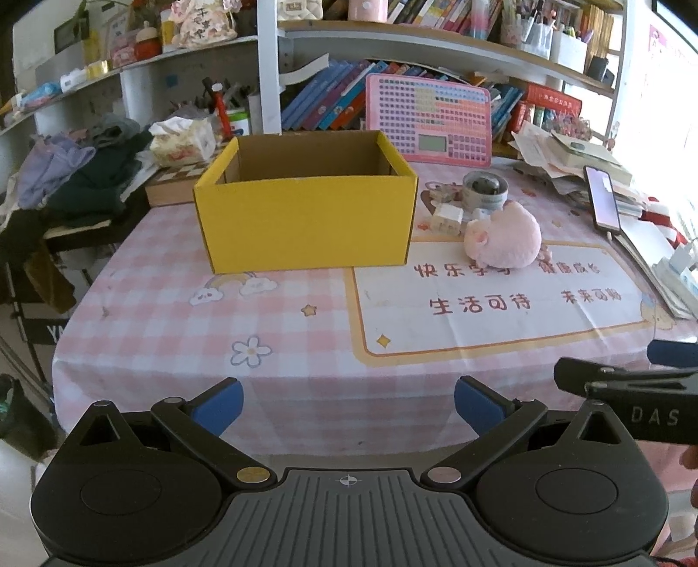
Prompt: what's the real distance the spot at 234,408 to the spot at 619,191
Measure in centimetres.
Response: approximately 82.9cm

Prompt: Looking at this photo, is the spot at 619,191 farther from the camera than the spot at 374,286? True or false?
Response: true

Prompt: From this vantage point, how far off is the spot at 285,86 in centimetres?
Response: approximately 67.4cm

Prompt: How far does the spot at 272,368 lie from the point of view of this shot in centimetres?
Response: approximately 28.5cm

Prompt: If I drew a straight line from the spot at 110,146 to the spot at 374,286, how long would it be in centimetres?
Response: approximately 65.3cm

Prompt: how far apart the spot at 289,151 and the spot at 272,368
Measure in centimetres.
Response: approximately 36.1cm

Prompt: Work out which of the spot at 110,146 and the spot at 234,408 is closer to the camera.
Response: the spot at 234,408

